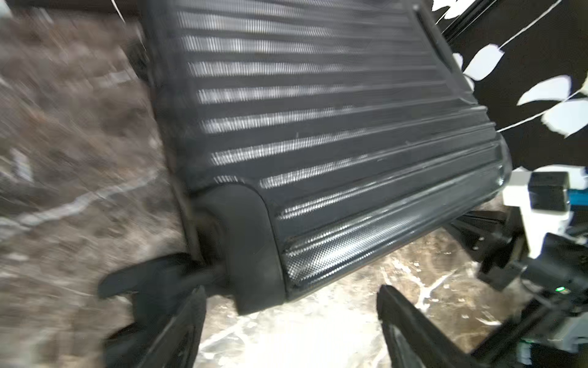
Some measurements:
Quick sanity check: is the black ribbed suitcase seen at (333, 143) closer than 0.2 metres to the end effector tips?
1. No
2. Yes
2. Yes
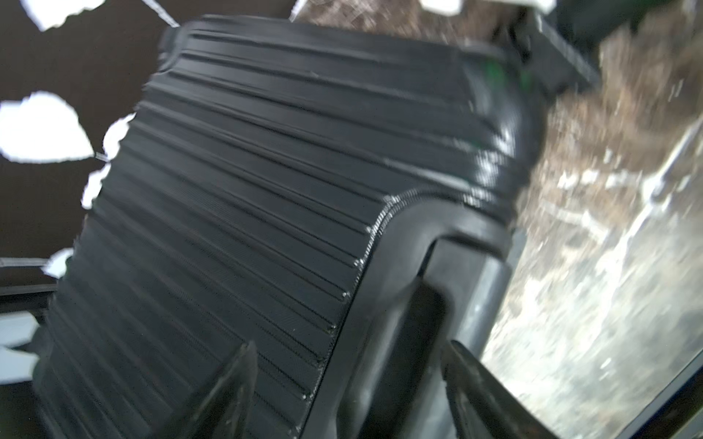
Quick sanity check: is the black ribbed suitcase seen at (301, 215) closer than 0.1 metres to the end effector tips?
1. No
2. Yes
2. Yes
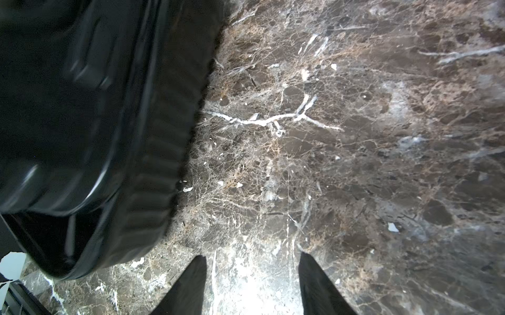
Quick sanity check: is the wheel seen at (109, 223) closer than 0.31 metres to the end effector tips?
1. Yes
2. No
1. Yes
